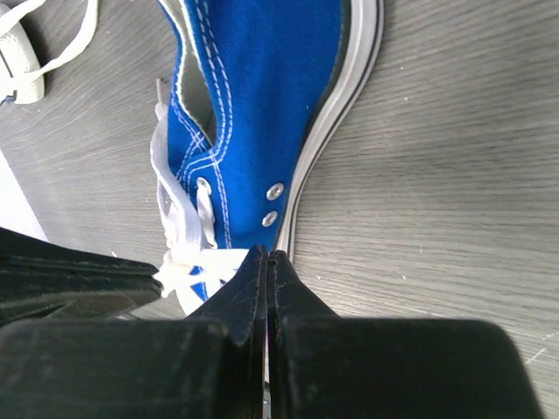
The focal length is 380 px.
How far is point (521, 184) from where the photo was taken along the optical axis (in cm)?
13.1

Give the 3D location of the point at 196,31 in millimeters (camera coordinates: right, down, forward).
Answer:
(-22, -46, 97)

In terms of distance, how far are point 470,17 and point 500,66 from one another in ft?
0.061

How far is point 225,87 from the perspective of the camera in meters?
0.112

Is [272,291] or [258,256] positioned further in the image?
[258,256]

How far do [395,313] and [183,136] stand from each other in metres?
0.137

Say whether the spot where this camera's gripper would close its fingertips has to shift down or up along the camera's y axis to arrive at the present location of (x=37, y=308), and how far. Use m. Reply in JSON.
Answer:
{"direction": "down", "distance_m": 0.022}

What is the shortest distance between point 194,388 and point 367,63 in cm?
13.2

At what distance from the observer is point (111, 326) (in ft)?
0.111

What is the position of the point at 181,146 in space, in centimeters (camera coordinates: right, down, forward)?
(-4.5, -2.9, 17.3)

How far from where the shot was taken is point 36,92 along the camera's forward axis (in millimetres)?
359

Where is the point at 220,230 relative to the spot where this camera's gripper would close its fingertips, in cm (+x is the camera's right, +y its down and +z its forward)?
(-2.2, -0.8, 2.2)

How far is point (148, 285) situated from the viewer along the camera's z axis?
6.67 inches

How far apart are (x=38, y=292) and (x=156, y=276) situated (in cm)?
4.7

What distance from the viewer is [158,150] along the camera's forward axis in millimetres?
180

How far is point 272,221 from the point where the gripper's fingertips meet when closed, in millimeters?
24

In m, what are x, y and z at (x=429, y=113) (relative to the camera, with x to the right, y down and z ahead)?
(0.056, -0.036, 0.142)

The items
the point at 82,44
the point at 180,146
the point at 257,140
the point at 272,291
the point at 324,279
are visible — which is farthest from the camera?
the point at 82,44

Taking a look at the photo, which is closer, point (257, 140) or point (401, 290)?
point (257, 140)

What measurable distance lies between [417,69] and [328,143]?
53mm

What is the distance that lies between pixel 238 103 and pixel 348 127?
6.7cm

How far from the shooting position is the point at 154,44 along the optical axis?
0.235 meters

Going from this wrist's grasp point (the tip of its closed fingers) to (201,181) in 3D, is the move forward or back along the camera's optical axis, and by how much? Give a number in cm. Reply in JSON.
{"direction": "forward", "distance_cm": 1.9}

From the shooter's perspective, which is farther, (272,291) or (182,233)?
(182,233)

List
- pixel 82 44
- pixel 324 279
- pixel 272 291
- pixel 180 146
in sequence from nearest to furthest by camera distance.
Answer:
pixel 272 291
pixel 180 146
pixel 324 279
pixel 82 44

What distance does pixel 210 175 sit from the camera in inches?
6.34

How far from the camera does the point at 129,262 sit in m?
0.169
